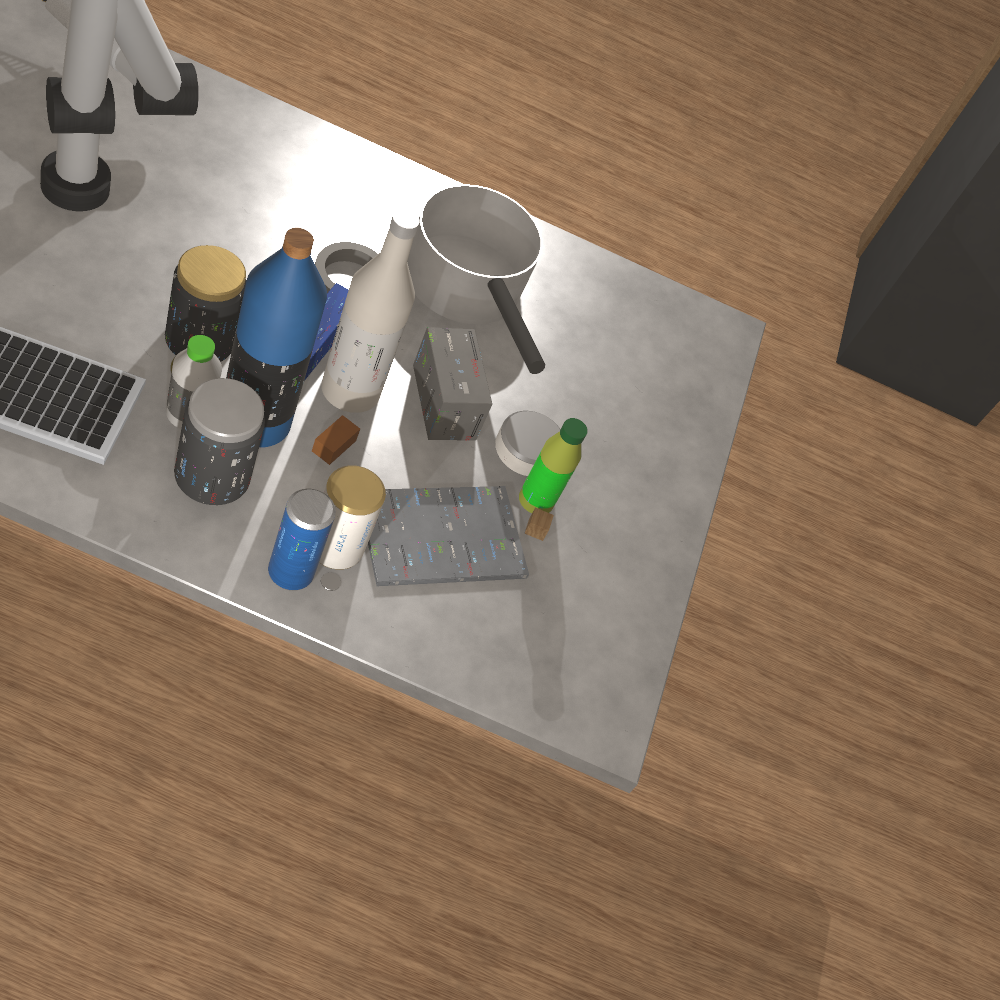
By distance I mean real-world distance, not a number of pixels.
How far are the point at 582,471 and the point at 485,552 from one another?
0.20m

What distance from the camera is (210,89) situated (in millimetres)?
2005

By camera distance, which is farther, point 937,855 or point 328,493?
point 937,855

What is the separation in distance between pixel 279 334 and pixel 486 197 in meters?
0.52

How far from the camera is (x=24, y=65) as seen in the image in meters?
1.93

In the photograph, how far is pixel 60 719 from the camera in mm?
2086

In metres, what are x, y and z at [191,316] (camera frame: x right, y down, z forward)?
(-0.363, -0.216, 1.646)

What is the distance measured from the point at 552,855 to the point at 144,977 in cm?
63.9

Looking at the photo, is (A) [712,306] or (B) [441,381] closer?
(B) [441,381]

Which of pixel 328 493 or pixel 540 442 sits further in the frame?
pixel 540 442

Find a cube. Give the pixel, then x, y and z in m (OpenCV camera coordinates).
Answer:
(539, 524), at (0.048, 0.030, 1.700)

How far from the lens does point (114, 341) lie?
5.587 ft

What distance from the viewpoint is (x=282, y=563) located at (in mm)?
1536

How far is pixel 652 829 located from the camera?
226.6 cm

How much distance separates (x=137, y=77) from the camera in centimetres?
175.7

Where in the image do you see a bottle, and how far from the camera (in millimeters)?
(372, 322), 1614 millimeters

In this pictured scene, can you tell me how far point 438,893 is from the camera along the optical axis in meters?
2.10

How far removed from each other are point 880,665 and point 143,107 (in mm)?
1625

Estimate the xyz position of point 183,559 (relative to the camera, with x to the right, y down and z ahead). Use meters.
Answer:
(-0.353, 0.066, 1.560)
